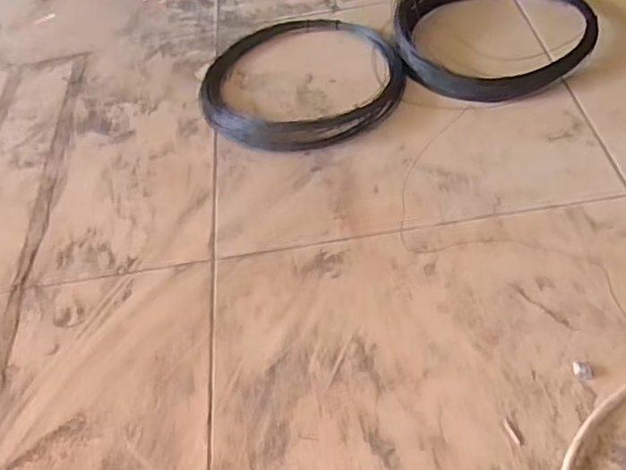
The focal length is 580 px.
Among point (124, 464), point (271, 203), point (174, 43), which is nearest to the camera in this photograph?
point (124, 464)

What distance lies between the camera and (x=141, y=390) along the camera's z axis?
1.946ft

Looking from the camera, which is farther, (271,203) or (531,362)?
(271,203)

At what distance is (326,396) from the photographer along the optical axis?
56.5 cm

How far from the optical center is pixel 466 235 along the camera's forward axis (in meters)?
0.649

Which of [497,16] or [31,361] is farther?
[497,16]

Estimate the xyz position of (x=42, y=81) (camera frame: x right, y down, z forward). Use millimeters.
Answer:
(-431, -245, 924)

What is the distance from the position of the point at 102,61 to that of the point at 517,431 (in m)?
0.808

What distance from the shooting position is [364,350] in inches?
23.12

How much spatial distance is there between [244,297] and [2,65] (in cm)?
65.0

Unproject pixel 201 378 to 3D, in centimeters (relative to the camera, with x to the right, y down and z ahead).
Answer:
(-11.5, 14.7, 59.4)

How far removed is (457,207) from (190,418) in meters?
0.371

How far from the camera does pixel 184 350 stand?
61.4 centimetres

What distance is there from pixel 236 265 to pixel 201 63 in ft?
1.257

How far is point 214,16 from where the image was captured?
967 mm

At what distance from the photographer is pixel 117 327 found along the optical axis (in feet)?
2.106

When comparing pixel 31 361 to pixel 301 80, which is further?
pixel 301 80

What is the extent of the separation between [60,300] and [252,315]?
23.5 centimetres

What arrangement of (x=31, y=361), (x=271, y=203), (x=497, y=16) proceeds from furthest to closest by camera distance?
(x=497, y=16) > (x=271, y=203) > (x=31, y=361)

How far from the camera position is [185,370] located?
600 mm

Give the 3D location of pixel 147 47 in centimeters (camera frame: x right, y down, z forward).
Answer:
(-27.0, -30.4, 94.4)

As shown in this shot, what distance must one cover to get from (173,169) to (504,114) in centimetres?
44.0

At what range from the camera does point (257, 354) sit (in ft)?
1.973
